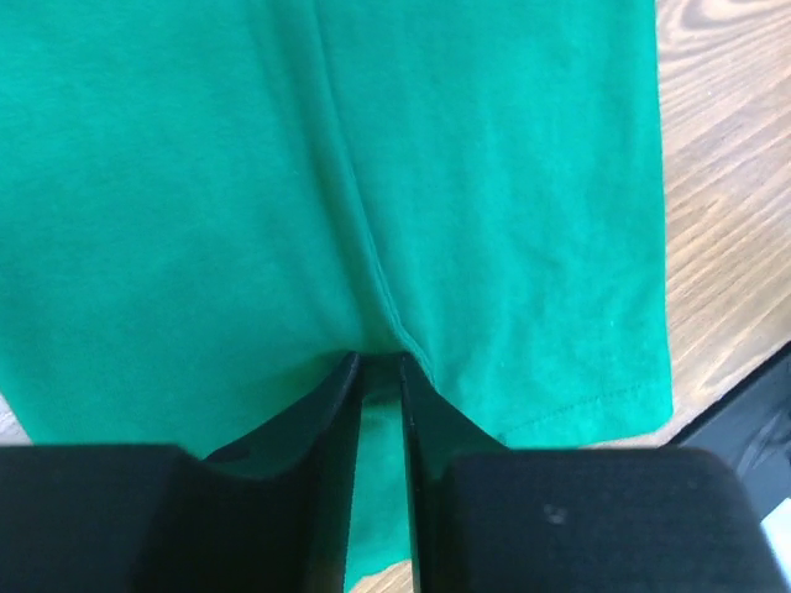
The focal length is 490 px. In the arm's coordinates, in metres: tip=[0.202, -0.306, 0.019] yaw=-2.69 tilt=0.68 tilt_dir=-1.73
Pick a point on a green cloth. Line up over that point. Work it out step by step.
Green cloth: pixel (253, 190)
Where the gripper would land: (375, 360)
Gap right in the image ≈ -0.032 m
Gap up in the image ≈ 0.053 m
Image right, in the arm's axes = (cos(yaw), sin(yaw)) = (cos(-2.69), sin(-2.69)) = (-0.900, -0.436)
Image up, in the arm's axes = (-sin(yaw), cos(yaw)) = (0.436, -0.900)
Move = gap right × image right + gap up × image up = -0.032 × (-0.900, -0.436) + 0.053 × (0.436, -0.900) = (0.052, -0.034) m
New position = tip + move = (0.202, -0.306) + (0.052, -0.034) = (0.254, -0.340) m
Length of the move = √(0.052² + (-0.034)²) = 0.062 m
Lined up to begin with (within 0.02 m)? 0.062 ≥ 0.02, so no
